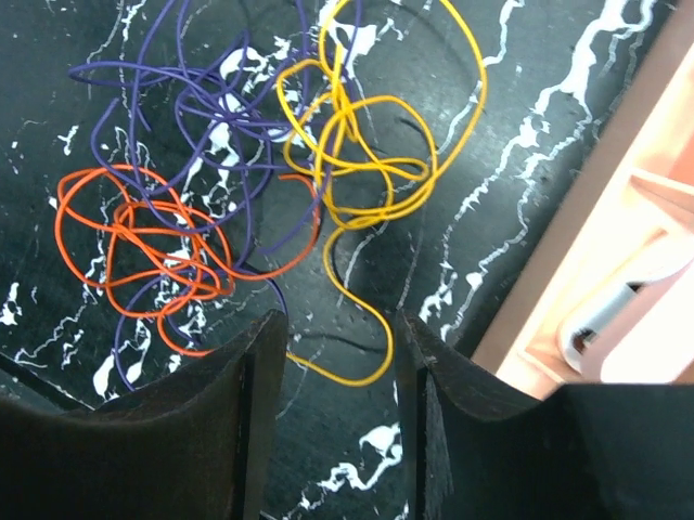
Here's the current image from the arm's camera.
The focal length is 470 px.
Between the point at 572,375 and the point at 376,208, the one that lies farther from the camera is the point at 376,208.
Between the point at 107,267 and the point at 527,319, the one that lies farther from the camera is the point at 107,267.
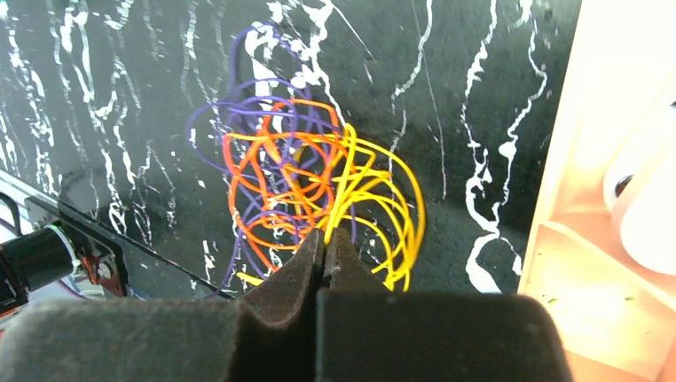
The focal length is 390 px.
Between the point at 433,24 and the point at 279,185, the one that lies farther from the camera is the point at 279,185.
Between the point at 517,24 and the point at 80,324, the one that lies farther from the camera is the point at 517,24.
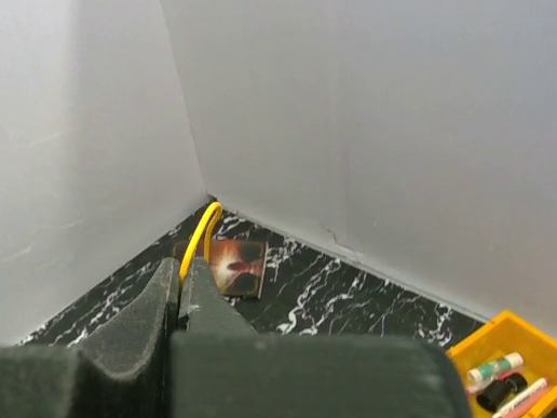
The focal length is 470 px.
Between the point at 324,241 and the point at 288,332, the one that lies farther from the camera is the point at 324,241.
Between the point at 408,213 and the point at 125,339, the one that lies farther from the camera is the point at 408,213.
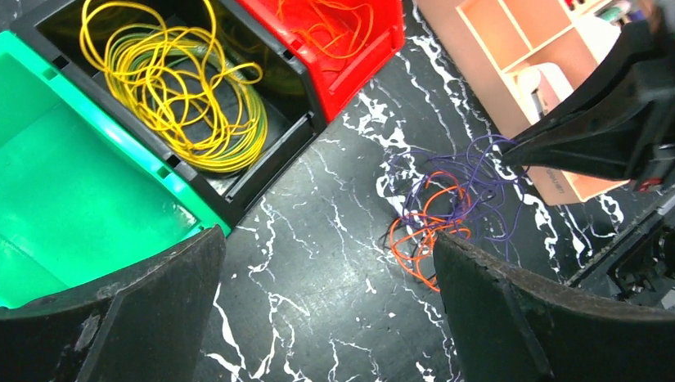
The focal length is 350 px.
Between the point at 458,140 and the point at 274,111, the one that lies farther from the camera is the point at 458,140.
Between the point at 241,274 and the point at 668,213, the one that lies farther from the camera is the point at 668,213.
